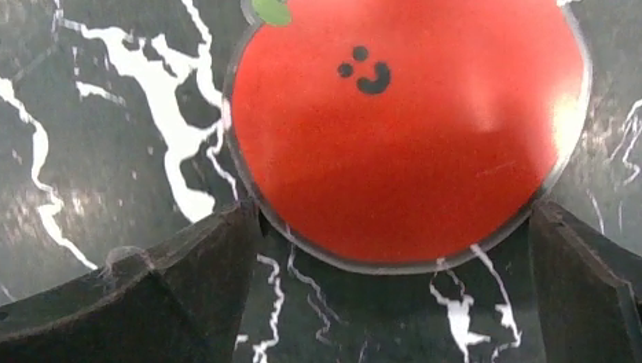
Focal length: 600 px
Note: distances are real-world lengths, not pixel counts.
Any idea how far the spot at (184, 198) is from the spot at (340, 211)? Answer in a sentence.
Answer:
The distance of the spot at (184, 198) from the spot at (340, 211) is about 1.6 inches.
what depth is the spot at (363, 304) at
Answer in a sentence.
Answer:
The spot at (363, 304) appears at a camera distance of 6.5 inches.
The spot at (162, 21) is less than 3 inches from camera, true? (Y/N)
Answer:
N
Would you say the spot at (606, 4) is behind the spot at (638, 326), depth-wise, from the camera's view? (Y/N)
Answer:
Y
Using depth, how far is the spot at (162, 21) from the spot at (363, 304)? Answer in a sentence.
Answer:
Between the spot at (162, 21) and the spot at (363, 304), the distance is 3.5 inches.
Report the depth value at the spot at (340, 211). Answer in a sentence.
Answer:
From where the picture was taken, the spot at (340, 211) is about 5.9 inches away.
